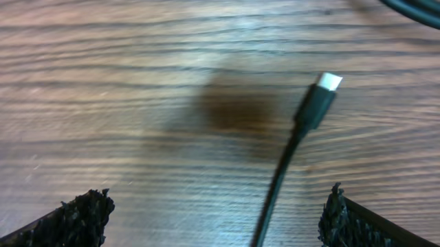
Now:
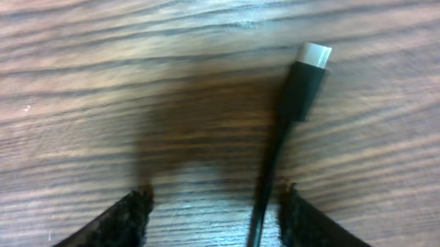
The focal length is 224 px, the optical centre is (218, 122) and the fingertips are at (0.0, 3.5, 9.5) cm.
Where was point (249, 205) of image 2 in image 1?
[264, 191]
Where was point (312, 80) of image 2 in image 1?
[325, 100]
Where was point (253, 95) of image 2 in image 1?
[279, 104]
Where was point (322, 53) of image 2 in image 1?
[334, 81]
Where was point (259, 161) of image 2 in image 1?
[278, 156]
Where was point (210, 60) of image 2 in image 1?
[250, 74]
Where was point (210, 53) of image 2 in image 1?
[251, 70]
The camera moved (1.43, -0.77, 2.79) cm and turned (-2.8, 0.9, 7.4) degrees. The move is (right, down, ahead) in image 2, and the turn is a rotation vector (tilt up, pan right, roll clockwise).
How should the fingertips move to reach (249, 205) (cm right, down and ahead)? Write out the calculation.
Match in image 1: (264, 191)
Lens distortion: small
Without the rotation = (264, 191) rotated by (2.8, -0.9, -7.4) degrees = (267, 173)
Disparity in y = 173 − 205 = -32 px
Pixels from centre = 173 − 122 = 51 px
Depth = (focal length × move down − pixels from centre × move ahead) ÷ disparity = (224 × (-0.77) − 51 × 2.79) ÷ (-32) = (-172.48 − 142.29) ÷ (-32) = -314.77 ÷ (-32) = 9.8 cm
Right of the camera = (x − centre x) × depth ÷ focal length = (249 − 218) × 9.8 ÷ 224 = 1.4 cm
Down from the camera = (y − centre y) × depth ÷ focal length = (205 − 122) × 9.8 ÷ 224 = 3.6 cm
Offset = (right, down, depth) − fingertips = (1.4, 3.6, 9.8) − (0.0, 3.5, 9.5) = (1.4, 0.1, 0.3) cm
Would the fingertips close on that exact spot? yes
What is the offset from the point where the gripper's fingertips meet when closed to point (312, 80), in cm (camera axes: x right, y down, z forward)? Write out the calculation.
Match in image 1: (325, 100)
Lens distortion: small
Without the rotation = (325, 100) rotated by (2.8, -0.9, -7.4) degrees = (317, 76)
Disparity in x = 317 − 312 = 5 px, too small to triangulate
Depth by eye ≈ 8.4 cm
Right of the camera = (x − centre x) × depth ÷ focal length = (312 − 218) × 8.4 ÷ 224 = 3.5 cm
Down from the camera = (y − centre y) × depth ÷ focal length = (80 − 122) × 8.4 ÷ 224 = -1.6 cm
Offset = (right, down, depth) − fingertips = (3.5, -1.6, 8.4) − (0.0, 3.5, 9.5) = (3.5, -5.1, -1.1) cm
Would the fingertips close on that exact spot? no
